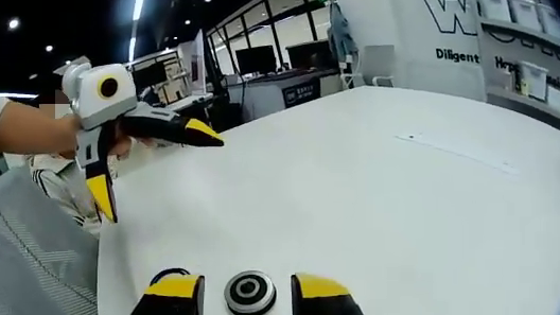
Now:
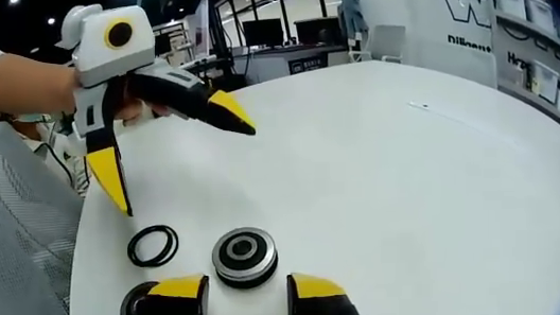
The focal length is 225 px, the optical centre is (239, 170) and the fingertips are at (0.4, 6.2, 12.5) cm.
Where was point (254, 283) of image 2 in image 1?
[258, 314]
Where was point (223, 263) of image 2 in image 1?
[232, 299]
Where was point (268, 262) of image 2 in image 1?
[269, 297]
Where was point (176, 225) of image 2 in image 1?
[186, 265]
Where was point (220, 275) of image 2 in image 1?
[230, 307]
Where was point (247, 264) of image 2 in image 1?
[252, 300]
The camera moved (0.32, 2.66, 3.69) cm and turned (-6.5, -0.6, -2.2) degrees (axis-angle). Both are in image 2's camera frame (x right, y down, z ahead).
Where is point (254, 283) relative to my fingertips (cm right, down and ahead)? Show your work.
Match in image 1: (258, 314)
Lens distortion: too large to triangulate
Depth ≈ 13.1 cm
Right of the camera ≈ 1.0 cm
Down from the camera ≈ 7.3 cm
Offset = (right, down, depth) - fingertips = (1.0, 7.3, 13.1) - (0.4, 6.2, 12.5) = (0.6, 1.1, 0.6) cm
Between the fingers? maybe
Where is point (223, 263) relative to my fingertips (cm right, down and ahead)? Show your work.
Match in image 1: (232, 299)
Lens distortion: too large to triangulate
Depth ≈ 13.6 cm
Right of the camera ≈ -1.1 cm
Down from the camera ≈ 6.0 cm
Offset = (right, down, depth) - fingertips = (-1.1, 6.0, 13.6) - (0.4, 6.2, 12.5) = (-1.5, -0.2, 1.1) cm
Between the fingers? maybe
